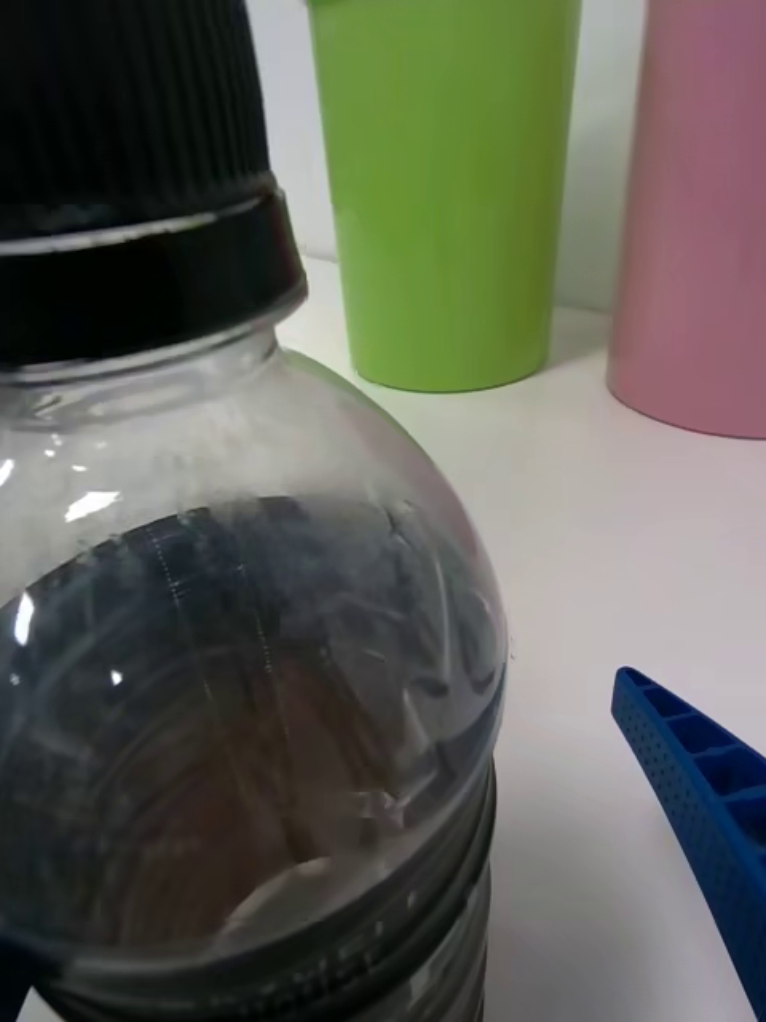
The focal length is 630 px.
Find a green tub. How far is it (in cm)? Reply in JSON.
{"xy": [449, 182], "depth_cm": 34.8}
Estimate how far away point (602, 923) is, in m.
0.153
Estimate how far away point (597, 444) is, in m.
0.351
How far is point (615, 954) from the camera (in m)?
0.147
